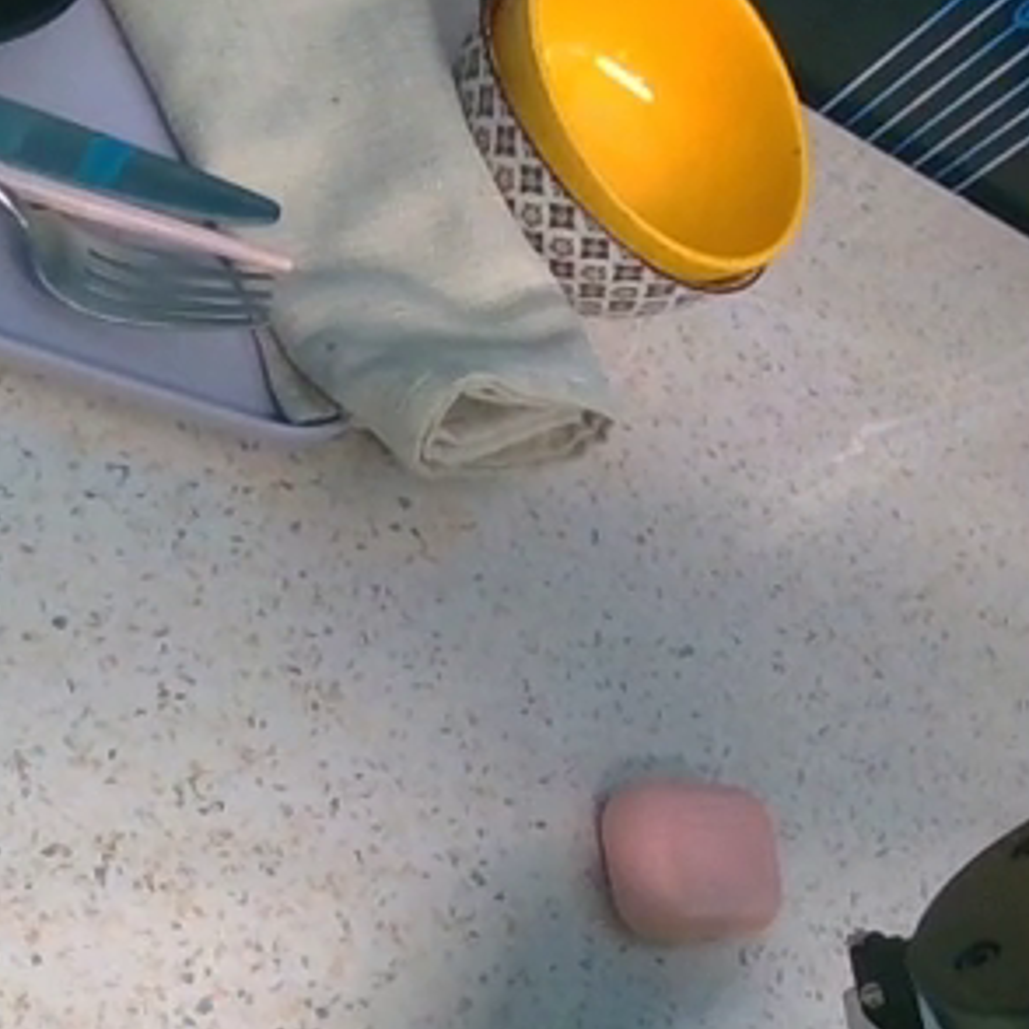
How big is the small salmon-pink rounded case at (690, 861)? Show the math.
Physical size ≈ 4.5 cm
Edge pixels: (681, 779), (699, 942)
Apparent size = √((699 - 681)² + (942 - 779)²) = 164 px
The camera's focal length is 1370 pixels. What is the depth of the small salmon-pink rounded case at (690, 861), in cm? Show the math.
Depth = focal length × physical size / apparent size = 1370 × 4.5 / 164 = 37.6 cm
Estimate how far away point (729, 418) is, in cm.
49.2
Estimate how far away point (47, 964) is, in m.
0.275
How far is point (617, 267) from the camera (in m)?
0.383
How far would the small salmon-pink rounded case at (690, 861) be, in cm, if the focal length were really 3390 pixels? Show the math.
Depth = focal length × physical size / apparent size = 3390 × 4.5 / 164 = 93.0 cm
